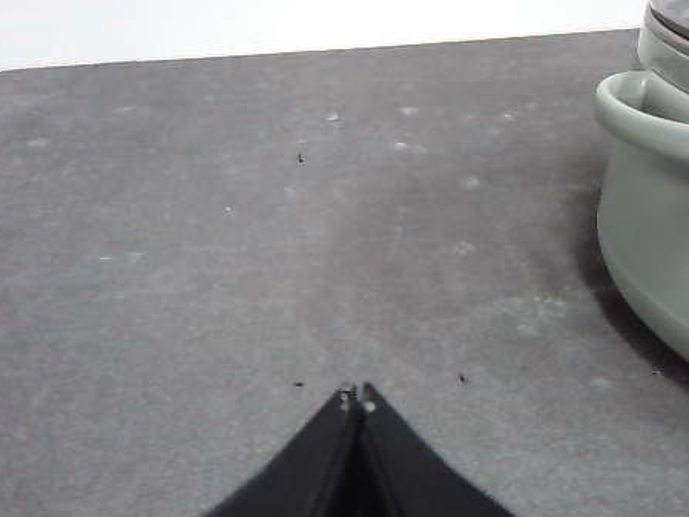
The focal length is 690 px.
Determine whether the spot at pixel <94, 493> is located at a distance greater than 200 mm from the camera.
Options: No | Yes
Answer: Yes
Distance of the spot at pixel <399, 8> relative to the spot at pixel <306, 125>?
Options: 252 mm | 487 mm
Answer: 252 mm
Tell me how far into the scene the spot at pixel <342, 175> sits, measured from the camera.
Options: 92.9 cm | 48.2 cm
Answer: 48.2 cm
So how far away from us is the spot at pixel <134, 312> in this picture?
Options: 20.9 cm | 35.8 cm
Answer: 35.8 cm
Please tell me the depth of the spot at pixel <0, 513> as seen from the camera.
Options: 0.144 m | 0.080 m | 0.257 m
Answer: 0.257 m
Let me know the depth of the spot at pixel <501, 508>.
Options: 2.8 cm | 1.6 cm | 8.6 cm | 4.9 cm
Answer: 8.6 cm
